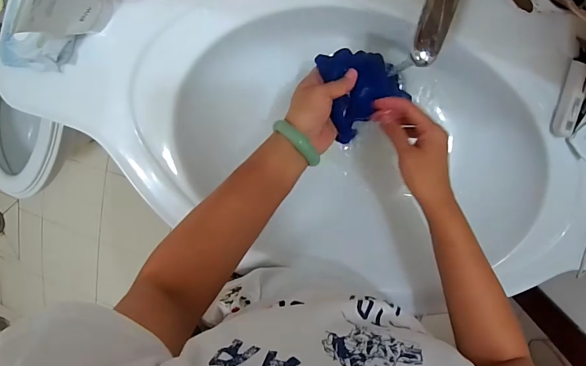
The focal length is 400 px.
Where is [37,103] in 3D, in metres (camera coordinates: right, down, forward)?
(-0.379, -0.116, 0.498)

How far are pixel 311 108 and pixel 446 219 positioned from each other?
7.55 inches

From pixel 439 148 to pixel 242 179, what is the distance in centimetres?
21.9

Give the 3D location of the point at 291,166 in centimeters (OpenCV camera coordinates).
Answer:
(-0.1, -1.8, 43.1)

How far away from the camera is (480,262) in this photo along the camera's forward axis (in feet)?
1.343

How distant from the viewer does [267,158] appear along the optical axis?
16.64 inches

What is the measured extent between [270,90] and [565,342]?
0.822 m

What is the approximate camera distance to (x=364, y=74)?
47.6cm

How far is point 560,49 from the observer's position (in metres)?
0.451

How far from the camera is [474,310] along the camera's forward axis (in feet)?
1.250

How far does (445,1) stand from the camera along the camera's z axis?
39.3cm

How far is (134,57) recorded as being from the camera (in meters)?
0.480

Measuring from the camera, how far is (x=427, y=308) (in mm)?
572

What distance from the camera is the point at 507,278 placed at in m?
0.577

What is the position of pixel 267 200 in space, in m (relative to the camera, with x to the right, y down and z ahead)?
(-0.026, 0.018, 0.419)
